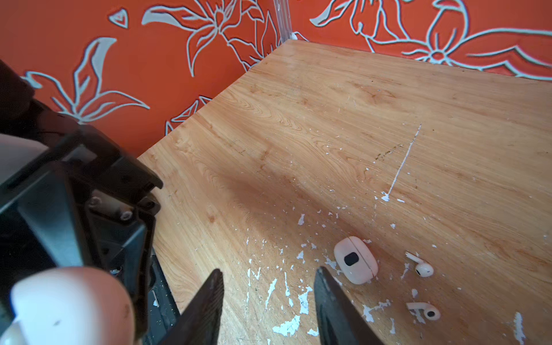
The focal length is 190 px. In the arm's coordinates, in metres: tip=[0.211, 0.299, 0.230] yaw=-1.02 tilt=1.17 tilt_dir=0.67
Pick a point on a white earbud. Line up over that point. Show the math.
White earbud: pixel (432, 314)
Spot straight below the gripper: (316, 317)
Error right in the image ≈ 0.136 m
Error up in the image ≈ 0.001 m
Image right, in the arm's axes = (cos(yaw), sin(yaw)) = (cos(-1.02), sin(-1.02)) = (0.523, -0.852)
Image up, in the arm's axes = (-sin(yaw), cos(yaw)) = (0.852, 0.523)
Move = error right × image right + error up × image up = 0.136 × (0.523, -0.852) + 0.001 × (0.852, 0.523) = (0.072, -0.115) m
Target = tip + move = (0.211, 0.299) + (0.072, -0.115) = (0.283, 0.184) m
Length of the move = √(0.072² + (-0.115)²) = 0.136 m
Already lined up (within 0.02 m)? 0.136 ≥ 0.02, so no
